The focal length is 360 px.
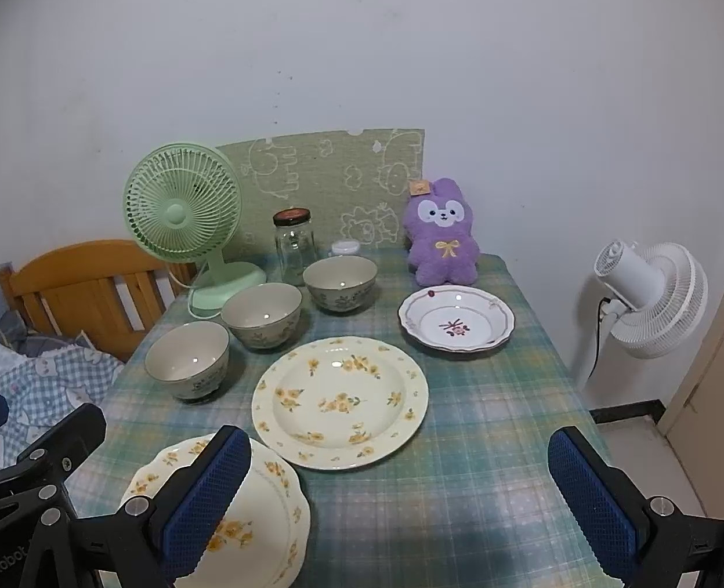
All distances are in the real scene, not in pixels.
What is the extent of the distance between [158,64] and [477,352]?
0.880 m

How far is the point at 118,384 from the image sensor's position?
47.4 cm

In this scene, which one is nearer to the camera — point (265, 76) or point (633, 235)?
point (265, 76)

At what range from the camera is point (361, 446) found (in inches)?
13.13

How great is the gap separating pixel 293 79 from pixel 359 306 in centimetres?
47.8

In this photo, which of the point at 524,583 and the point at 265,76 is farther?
the point at 265,76

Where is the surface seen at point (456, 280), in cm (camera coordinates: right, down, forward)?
(17.6, -2.7, 65.7)

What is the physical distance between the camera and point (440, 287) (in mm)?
596

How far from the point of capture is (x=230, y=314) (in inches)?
20.46

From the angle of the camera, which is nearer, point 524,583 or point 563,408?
point 524,583

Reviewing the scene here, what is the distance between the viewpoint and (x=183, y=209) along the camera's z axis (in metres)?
0.513

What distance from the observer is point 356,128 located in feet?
2.209

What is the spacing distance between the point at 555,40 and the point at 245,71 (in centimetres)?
63.7

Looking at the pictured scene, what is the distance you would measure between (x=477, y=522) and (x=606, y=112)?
829 mm

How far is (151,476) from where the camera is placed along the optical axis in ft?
0.998

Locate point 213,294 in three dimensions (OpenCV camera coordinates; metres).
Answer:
(-0.295, -0.003, 0.665)

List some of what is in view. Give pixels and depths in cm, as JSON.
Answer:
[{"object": "scalloped plate", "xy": [250, 544], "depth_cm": 26.3}, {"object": "white fan", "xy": [648, 292], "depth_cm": 58.4}]

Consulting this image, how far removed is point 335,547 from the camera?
26.7cm
